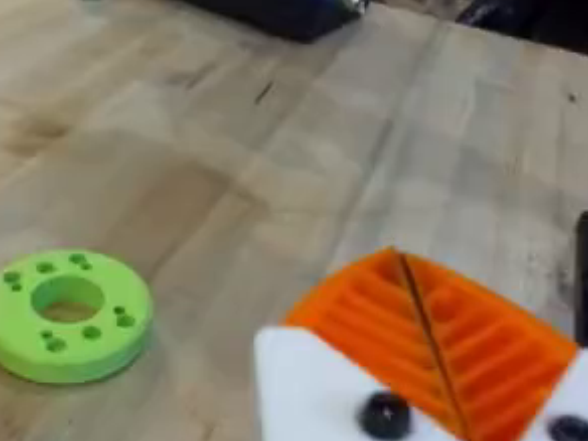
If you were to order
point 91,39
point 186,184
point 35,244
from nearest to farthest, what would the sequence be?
point 35,244
point 186,184
point 91,39

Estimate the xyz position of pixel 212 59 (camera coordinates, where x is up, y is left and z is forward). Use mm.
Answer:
(158, 81, 720)

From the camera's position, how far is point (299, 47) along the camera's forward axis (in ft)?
2.569

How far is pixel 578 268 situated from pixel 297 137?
0.237m

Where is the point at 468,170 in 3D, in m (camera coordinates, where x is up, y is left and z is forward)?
(0.041, -0.141, 0.619)

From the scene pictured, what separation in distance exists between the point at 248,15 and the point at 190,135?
0.266 m

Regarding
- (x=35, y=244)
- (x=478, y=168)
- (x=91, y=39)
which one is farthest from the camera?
(x=91, y=39)

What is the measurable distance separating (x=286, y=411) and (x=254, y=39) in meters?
0.709

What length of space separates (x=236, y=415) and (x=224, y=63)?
43.6 cm

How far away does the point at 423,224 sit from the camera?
1.770 feet

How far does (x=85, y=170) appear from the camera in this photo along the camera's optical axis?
0.517 m

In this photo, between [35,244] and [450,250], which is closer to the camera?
[35,244]

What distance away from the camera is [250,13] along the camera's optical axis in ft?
2.614

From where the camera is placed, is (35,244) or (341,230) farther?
(341,230)

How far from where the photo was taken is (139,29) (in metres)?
0.752

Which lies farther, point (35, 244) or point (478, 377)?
point (35, 244)

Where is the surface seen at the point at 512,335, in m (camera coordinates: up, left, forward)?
(-0.021, -0.039, 0.138)

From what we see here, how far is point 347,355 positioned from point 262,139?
1.575ft

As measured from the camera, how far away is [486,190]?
599 mm

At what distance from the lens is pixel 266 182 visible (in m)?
0.548

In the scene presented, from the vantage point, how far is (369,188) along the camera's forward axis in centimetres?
56.9

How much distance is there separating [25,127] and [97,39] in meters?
0.195

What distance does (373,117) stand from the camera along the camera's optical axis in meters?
0.673
